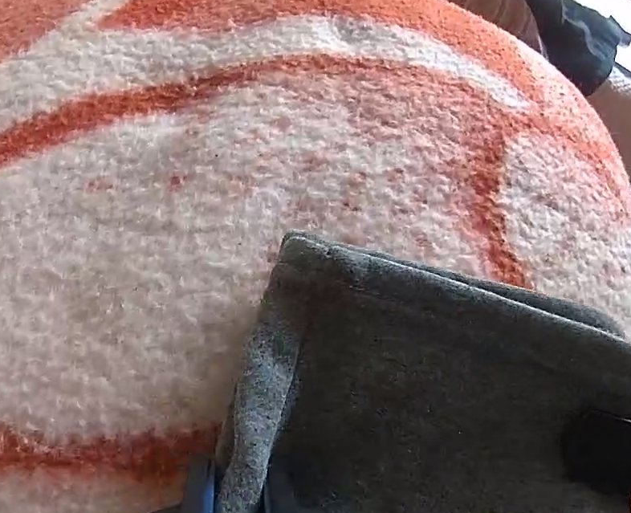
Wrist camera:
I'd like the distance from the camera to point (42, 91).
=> Maybe 0.178 m.
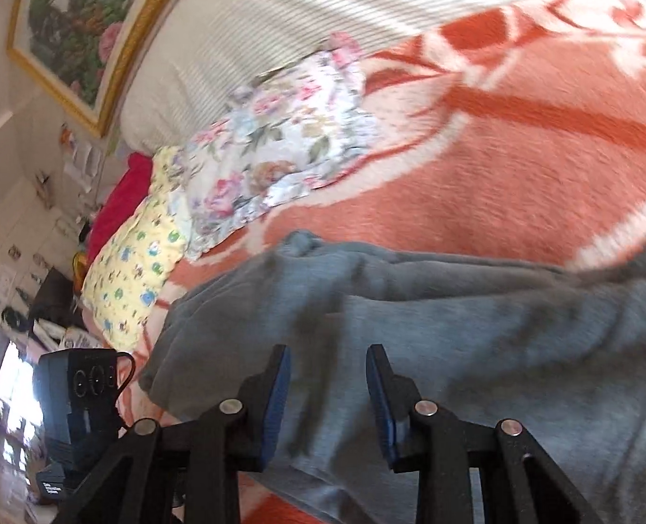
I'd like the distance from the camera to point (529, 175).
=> Maybe 0.172 m.
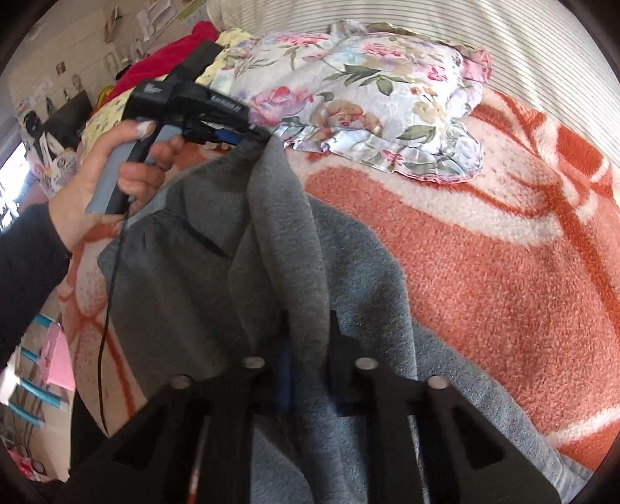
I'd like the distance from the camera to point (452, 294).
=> Maybe 0.159 m.
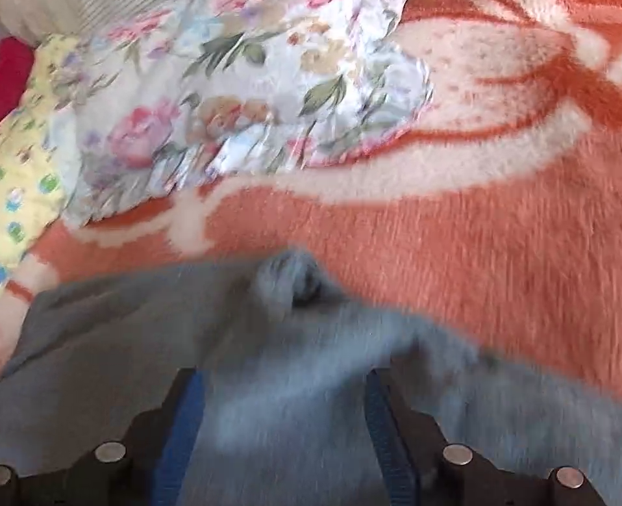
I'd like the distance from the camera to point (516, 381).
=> Maybe 0.144 m.
